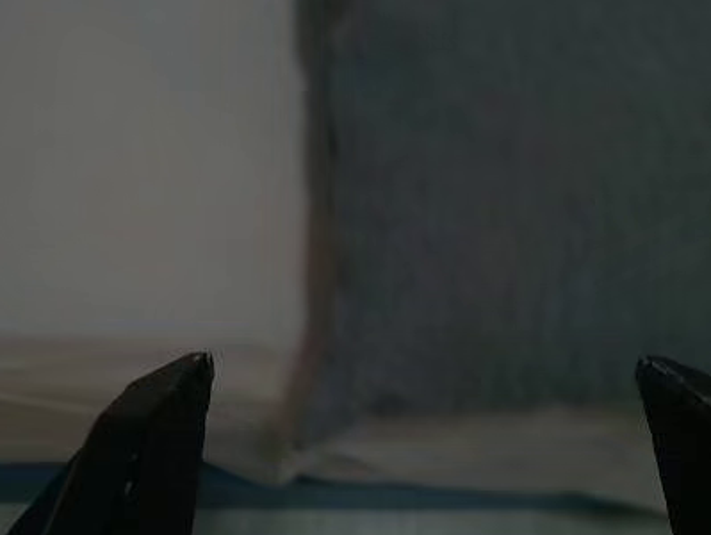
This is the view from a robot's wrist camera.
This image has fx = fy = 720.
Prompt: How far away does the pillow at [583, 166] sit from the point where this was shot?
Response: 26.0 centimetres from the camera.

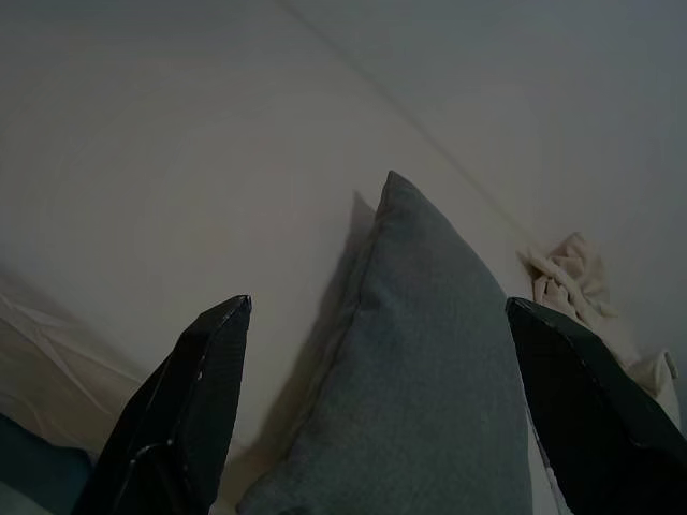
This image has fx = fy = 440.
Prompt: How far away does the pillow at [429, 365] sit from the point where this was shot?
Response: 34.2 centimetres from the camera.

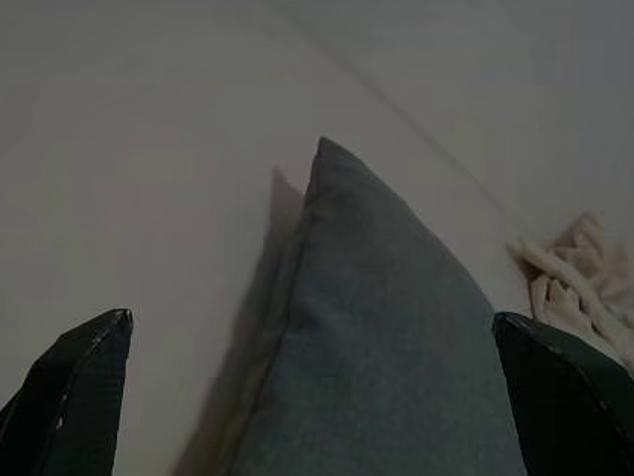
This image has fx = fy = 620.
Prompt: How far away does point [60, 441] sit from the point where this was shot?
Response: 7.3 centimetres from the camera.

